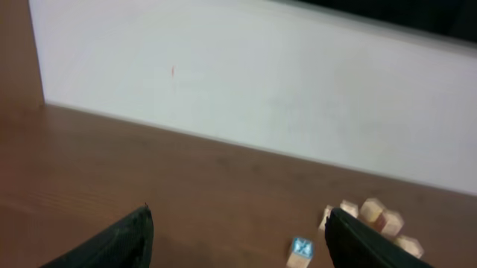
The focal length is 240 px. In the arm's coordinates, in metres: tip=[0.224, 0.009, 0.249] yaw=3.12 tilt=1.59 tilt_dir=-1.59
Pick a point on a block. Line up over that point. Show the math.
Block: pixel (302, 245)
Where the gripper would land: below the image
Error right in the image ≈ 0.151 m
Error up in the image ≈ 0.196 m
Image right, in the arm's axes = (cos(yaw), sin(yaw)) = (cos(3.12), sin(3.12)) = (-1.000, 0.022)
Image up, in the arm's axes = (-sin(yaw), cos(yaw)) = (-0.022, -1.000)
Move = error right × image right + error up × image up = 0.151 × (-1.000, 0.022) + 0.196 × (-0.022, -1.000) = (-0.155, -0.193) m
Goal = tip + move = (0.224, 0.009) + (-0.155, -0.193) = (0.069, -0.184) m
Length of the move = √((-0.155)² + (-0.193)²) = 0.248 m
Lined up before moving (within 0.02 m)? 0.248 ≥ 0.02, so no
